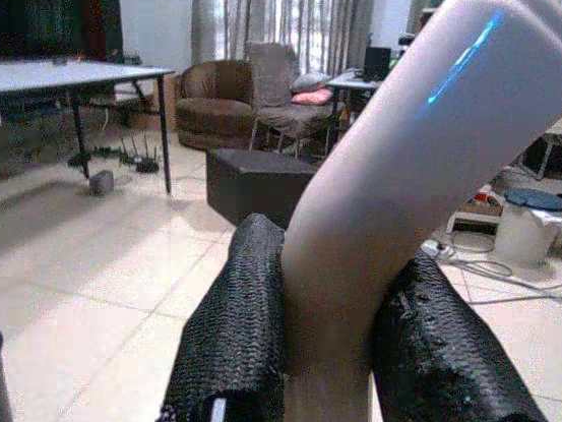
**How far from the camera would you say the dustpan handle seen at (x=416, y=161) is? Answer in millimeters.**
About 63 millimeters

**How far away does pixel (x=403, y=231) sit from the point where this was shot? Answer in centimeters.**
About 6.6 centimeters

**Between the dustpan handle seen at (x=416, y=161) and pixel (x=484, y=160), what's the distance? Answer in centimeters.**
About 1.1 centimeters

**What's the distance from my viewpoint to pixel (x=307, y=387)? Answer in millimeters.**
About 80 millimeters

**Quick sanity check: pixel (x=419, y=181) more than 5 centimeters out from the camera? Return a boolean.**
True

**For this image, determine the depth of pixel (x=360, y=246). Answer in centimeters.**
About 6.6 centimeters

